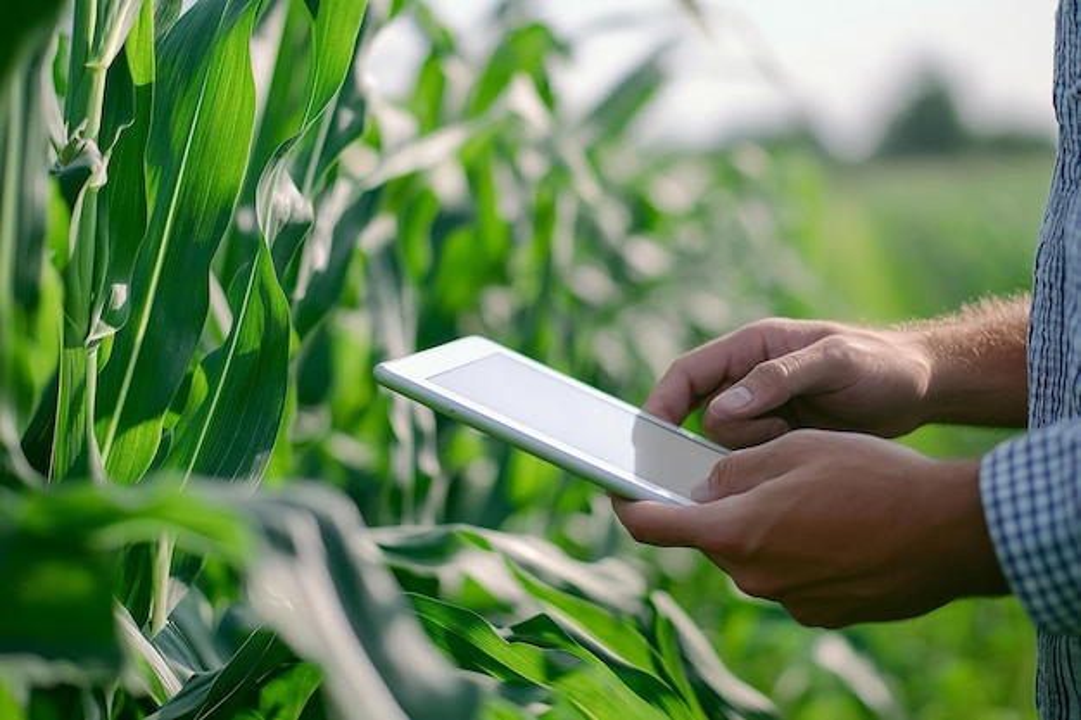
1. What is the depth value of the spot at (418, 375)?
109.0 cm
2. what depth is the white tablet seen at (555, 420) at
111.8 cm
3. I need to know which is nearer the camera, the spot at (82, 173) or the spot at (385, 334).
The spot at (82, 173)
